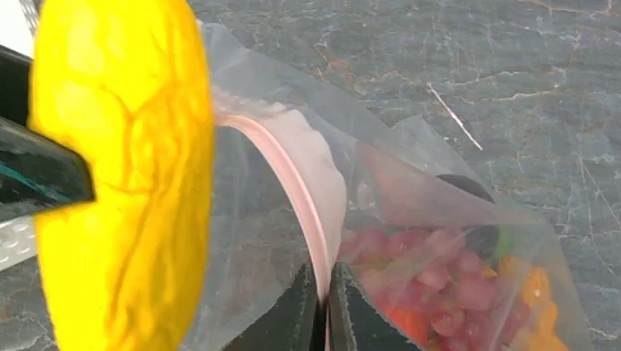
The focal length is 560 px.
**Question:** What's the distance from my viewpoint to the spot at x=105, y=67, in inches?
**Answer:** Somewhere near 5 in.

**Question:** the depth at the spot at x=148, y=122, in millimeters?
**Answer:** The camera is 141 mm from the spot at x=148, y=122.

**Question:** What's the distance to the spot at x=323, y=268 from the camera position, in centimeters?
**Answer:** Close to 13 cm.

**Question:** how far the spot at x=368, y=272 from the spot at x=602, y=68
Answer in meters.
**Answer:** Somewhere around 0.26 m.

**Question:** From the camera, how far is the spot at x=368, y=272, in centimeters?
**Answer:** 37 cm or so.

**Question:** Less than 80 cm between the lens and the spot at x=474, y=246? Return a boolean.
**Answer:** True

